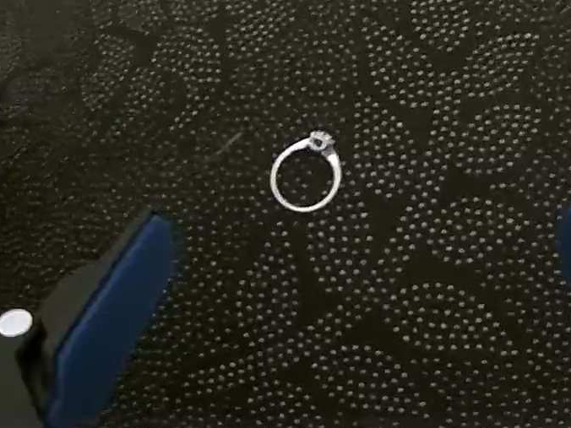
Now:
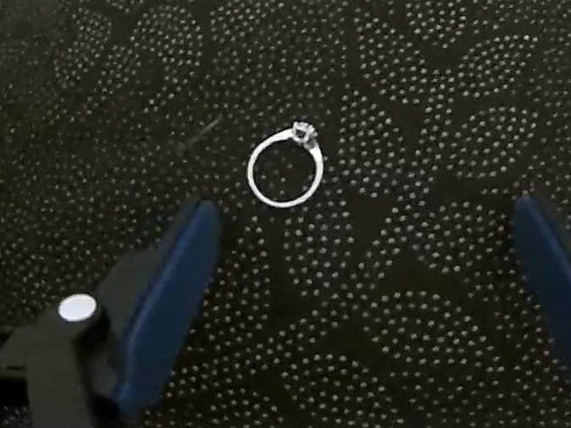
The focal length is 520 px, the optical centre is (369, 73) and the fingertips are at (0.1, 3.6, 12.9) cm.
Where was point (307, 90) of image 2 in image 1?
[322, 100]
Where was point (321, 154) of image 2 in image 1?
[339, 159]
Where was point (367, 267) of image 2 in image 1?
[386, 263]
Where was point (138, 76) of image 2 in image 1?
[161, 95]
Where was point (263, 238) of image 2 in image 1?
[289, 241]
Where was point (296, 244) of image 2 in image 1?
[319, 245]
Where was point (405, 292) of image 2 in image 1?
[422, 284]
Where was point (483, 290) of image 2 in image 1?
[495, 279]
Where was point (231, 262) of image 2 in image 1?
[260, 264]
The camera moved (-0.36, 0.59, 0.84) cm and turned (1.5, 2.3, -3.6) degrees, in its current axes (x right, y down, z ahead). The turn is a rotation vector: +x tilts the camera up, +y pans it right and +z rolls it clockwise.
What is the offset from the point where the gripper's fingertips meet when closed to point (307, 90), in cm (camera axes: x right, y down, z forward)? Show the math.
Match in image 1: (322, 100)
Lens distortion: small
With the camera's turn undone = (322, 100) rotated by (-1.5, -2.3, 3.6) degrees = (299, 110)
Shift in y = 110 - 90 = 20 px
Pixels from centre = 110 - 73 = 37 px
Depth = (focal length * move down - pixels from centre * move ahead) / shift = (520 * 0.59 - 37 * 0.84) / 20 = (306.8 - 31.08) / 20 = 275.72 / 20 = 13.8 cm
Right of the camera = (x - centre x) * depth / focal length = (307 - 369) * 13.8 / 520 = -1.6 cm
Down from the camera = (y - centre y) * depth / focal length = (90 - 73) * 13.8 / 520 = 0.5 cm
From the fingertips = (right, down, depth) - fingertips = (-1.6, 0.5, 13.8) - (0.1, 3.6, 12.9) = (-1.7, -3.1, 0.9) cm
Between the fingers? no
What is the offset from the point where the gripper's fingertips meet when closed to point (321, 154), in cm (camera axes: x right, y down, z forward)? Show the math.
Match in image 1: (339, 159)
Lens distortion: small
With the camera's turn undone = (339, 159) rotated by (-1.5, -2.3, 3.6) degrees = (312, 171)
Shift in y = 171 - 154 = 17 px
Pixels from centre = 171 - 73 = 98 px
Depth = (focal length * move down - pixels from centre * move ahead) / shift = (520 * 0.59 - 98 * 0.84) / 17 = (306.8 - 82.32) / 17 = 224.48 / 17 = 13.2 cm
Right of the camera = (x - centre x) * depth / focal length = (321 - 369) * 13.2 / 520 = -1.2 cm
Down from the camera = (y - centre y) * depth / focal length = (154 - 73) * 13.2 / 520 = 2.1 cm
From the fingertips = (right, down, depth) - fingertips = (-1.2, 2.1, 13.2) - (0.1, 3.6, 12.9) = (-1.3, -1.5, 0.3) cm
Between the fingers? maybe
